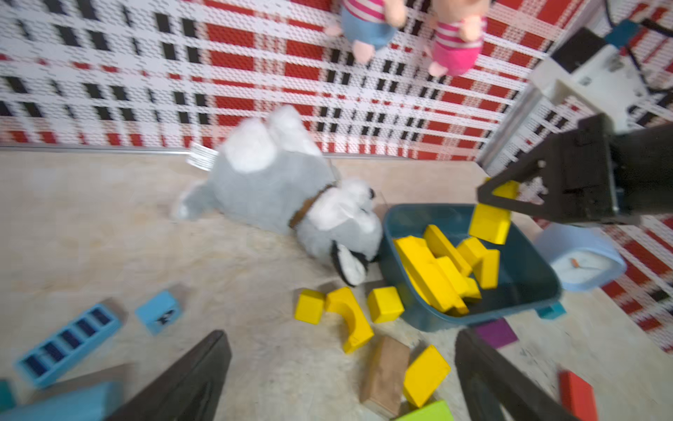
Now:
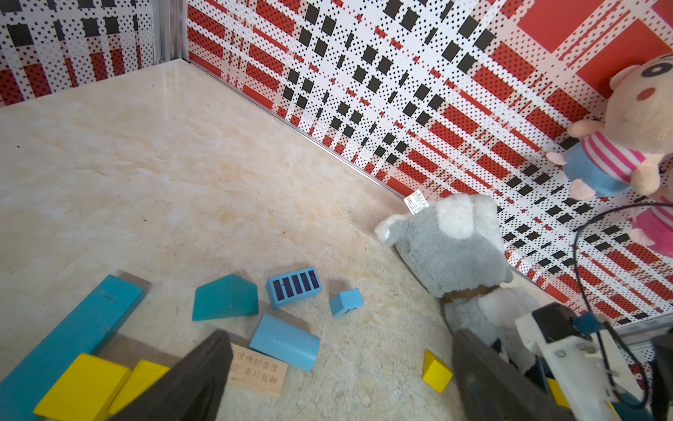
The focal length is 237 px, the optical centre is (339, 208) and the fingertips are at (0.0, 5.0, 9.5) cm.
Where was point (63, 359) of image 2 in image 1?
out of view
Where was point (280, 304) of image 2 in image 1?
[50, 377]
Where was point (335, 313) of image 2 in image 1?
[155, 330]
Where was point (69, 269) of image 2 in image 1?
out of view
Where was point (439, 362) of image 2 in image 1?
[306, 294]
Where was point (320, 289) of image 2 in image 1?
[120, 318]
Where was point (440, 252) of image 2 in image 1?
[250, 194]
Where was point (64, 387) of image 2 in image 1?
out of view
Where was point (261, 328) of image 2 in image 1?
out of view
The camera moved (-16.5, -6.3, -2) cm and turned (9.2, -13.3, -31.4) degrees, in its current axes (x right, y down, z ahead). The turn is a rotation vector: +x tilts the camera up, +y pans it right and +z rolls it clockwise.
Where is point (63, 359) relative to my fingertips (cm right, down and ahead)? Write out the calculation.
Match in image 1: out of view, so can't triangulate
Depth: about 16.0 cm
Right of the camera: about -18.8 cm
Down from the camera: about 9.6 cm
Offset = (right, down, depth) - fingertips = (-18.8, 9.6, 16.0) - (0.0, 5.0, 9.5) = (-18.8, 4.6, 6.5) cm
Would the fingertips close on that exact spot? no
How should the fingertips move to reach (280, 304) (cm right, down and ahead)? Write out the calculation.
Match in image 1: (50, 377)
Lens distortion: small
With the camera's turn undone = (50, 377) rotated by (-9.2, 13.3, 31.4) degrees = (102, 249)
Shift in x = 102 - 280 = -178 px
Pixels from centre = 102 - 339 = -237 px
Depth = (focal length * move right - pixels from centre * move ahead) / shift = (237 * (-16.5) - (-237) * (-2)) / (-178) = (-3910.5 - 474) / (-178) = -4384.5 / (-178) = 24.6 cm
Right of the camera: about -6.2 cm
Down from the camera: about 9.4 cm
Offset = (right, down, depth) - fingertips = (-6.2, 9.4, 24.6) - (0.0, 5.0, 9.5) = (-6.2, 4.4, 15.1) cm
Would the fingertips close on that exact spot? no
